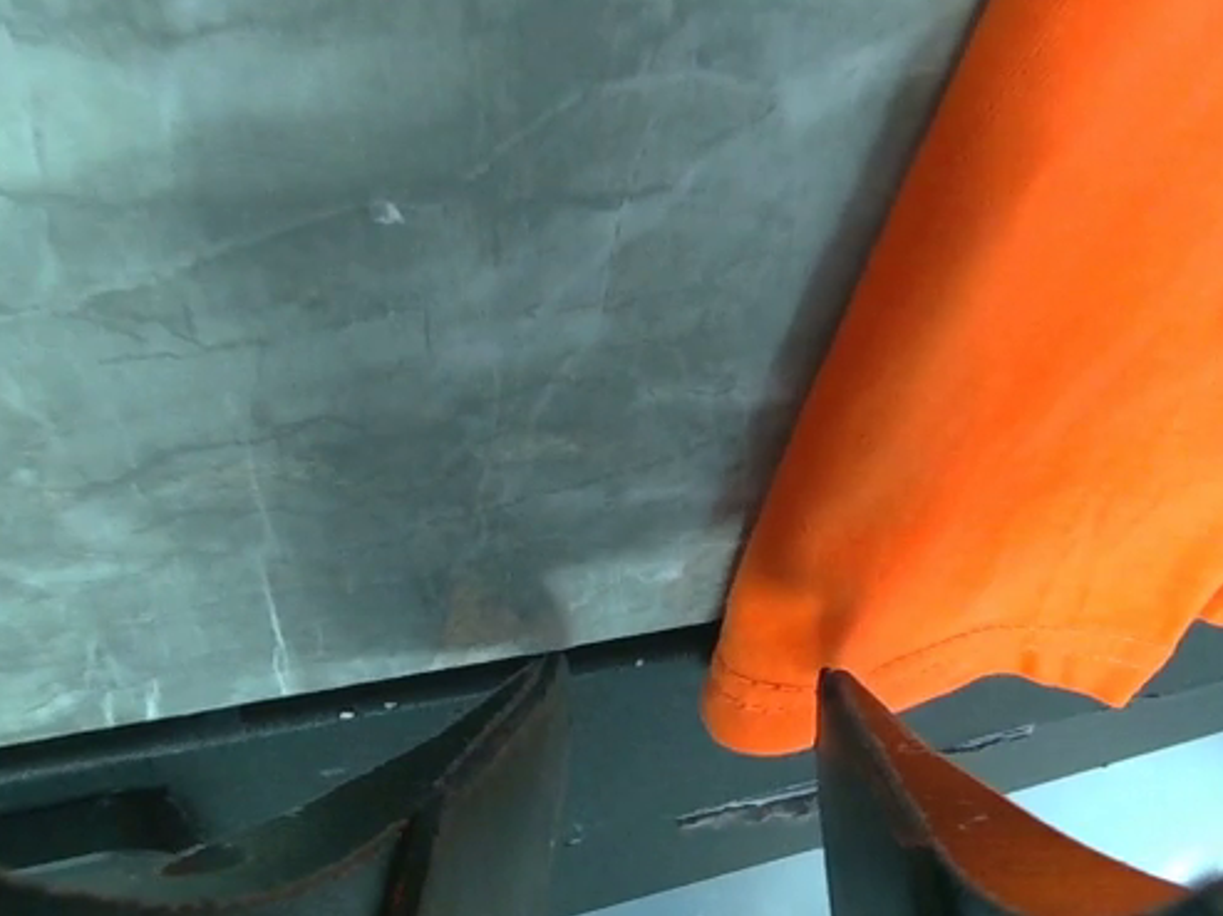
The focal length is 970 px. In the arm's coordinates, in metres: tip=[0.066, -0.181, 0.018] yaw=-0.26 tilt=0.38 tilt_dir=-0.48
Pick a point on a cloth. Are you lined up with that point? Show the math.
Cloth: at (1174, 363)
Where the gripper would land: (658, 606)
Gap right in the picture ≈ 0.079 m
Gap up in the picture ≈ 0.032 m
Picture right, in the arm's axes = (cos(yaw), sin(yaw)) = (cos(-0.26), sin(-0.26)) = (0.966, -0.257)
Picture up, in the arm's axes = (-sin(yaw), cos(yaw)) = (0.257, 0.966)
Move = gap right · picture right + gap up · picture up = 0.079 · (0.966, -0.257) + 0.032 · (0.257, 0.966) = (0.085, 0.011) m
Goal = tip + move = (0.066, -0.181) + (0.085, 0.011) = (0.151, -0.170) m
Length of the move = √(0.085² + 0.011²) = 0.086 m
Lined up (within 0.02 m)? 0.086 ≥ 0.02, so no
